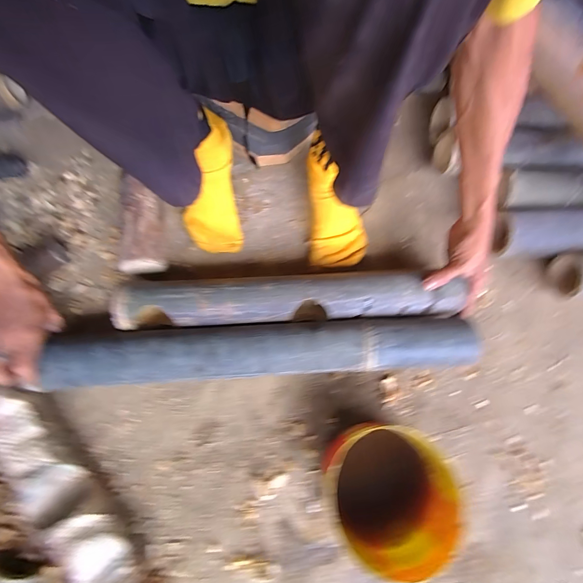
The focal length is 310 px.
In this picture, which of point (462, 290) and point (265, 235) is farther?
point (265, 235)

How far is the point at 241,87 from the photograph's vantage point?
40.3 cm

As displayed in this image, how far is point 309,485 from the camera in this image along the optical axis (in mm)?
431

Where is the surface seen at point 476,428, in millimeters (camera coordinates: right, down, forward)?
(273, 203, 456)

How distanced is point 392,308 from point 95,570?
482mm

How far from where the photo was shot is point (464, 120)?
0.35 m

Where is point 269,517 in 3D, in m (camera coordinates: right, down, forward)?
(-0.030, 0.307, 0.414)

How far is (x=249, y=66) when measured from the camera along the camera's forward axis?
0.37 metres

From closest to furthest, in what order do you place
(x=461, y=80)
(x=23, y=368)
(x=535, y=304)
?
(x=461, y=80), (x=23, y=368), (x=535, y=304)

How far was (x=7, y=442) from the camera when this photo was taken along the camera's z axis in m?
0.37

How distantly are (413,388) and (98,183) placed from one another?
628mm

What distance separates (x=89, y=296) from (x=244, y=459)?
347 mm

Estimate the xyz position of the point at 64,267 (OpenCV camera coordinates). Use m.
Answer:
(-0.362, -0.038, 0.495)

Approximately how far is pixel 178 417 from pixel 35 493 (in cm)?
17.5

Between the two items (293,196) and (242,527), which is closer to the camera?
(242,527)

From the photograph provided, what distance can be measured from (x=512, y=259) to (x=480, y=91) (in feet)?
1.08

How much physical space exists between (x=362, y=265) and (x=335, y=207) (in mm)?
112

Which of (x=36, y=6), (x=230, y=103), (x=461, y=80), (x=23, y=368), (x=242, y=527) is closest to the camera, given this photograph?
(x=36, y=6)

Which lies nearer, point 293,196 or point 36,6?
point 36,6

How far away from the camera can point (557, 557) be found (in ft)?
1.32

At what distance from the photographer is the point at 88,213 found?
1.721 ft

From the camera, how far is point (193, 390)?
0.47 metres

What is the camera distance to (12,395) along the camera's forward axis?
38.8 cm
